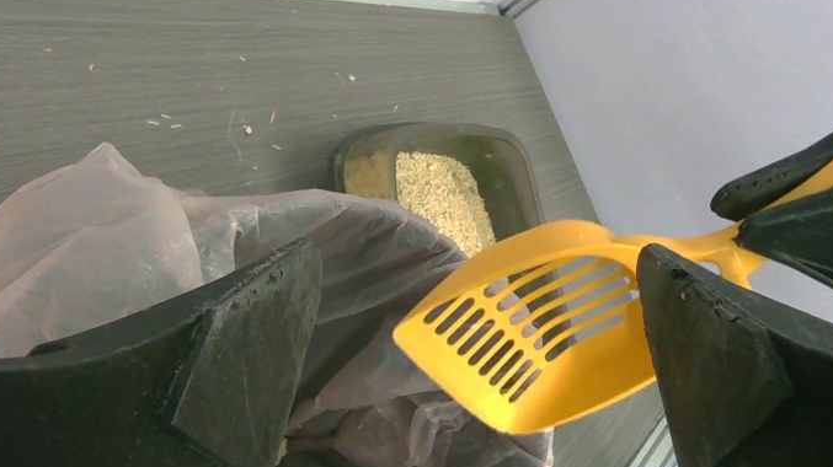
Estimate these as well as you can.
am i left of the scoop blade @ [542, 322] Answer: yes
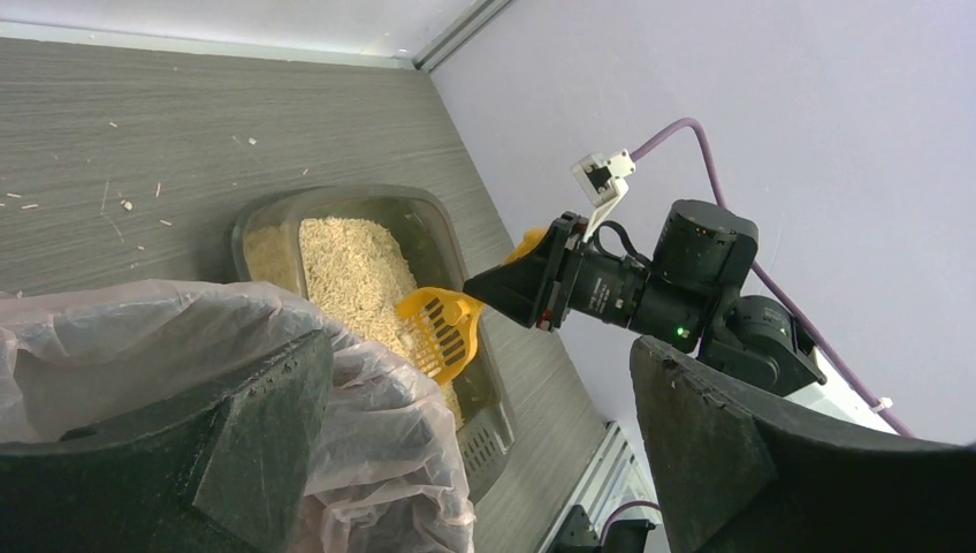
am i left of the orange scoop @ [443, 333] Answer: no
